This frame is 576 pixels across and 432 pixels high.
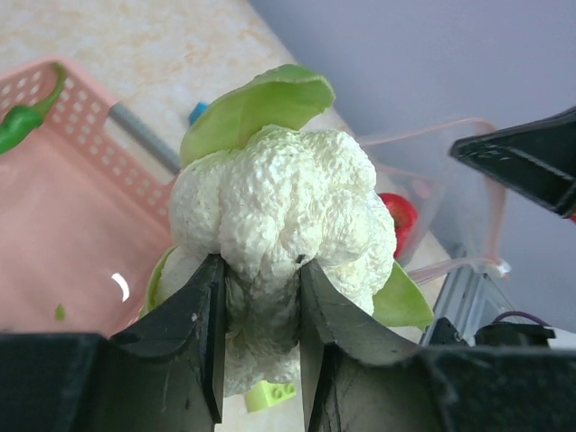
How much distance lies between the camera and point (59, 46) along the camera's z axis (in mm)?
420

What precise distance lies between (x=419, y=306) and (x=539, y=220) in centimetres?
63.4

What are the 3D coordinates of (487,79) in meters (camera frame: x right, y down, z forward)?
(0.322, -0.222, 0.650)

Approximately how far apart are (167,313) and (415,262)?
2.062 ft

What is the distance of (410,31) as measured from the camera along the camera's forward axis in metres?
0.673

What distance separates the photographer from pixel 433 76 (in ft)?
2.252

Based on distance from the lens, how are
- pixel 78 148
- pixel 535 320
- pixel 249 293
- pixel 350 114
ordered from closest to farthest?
pixel 249 293, pixel 78 148, pixel 535 320, pixel 350 114

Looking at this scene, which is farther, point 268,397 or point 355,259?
point 268,397

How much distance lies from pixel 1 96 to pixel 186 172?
24.8 cm

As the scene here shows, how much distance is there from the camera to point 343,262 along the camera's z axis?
13.9 centimetres

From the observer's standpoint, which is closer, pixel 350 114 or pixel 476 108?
pixel 476 108

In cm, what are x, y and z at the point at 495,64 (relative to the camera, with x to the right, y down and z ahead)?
(32.7, -24.0, 63.6)

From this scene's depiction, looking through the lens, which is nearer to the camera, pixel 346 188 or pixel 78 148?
pixel 346 188

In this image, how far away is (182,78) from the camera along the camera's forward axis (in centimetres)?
51.9

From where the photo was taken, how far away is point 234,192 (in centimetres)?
12.8

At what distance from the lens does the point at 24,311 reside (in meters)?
0.292

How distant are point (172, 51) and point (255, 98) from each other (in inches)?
18.10

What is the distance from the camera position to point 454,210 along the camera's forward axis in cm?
77.2

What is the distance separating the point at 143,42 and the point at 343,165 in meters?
0.469

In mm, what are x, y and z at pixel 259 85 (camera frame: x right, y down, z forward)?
(-10, -46, 136)

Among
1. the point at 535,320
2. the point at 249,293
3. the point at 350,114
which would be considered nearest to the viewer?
the point at 249,293

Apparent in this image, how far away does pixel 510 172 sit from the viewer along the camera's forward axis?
29.2 cm

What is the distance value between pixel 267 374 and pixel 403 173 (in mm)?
691
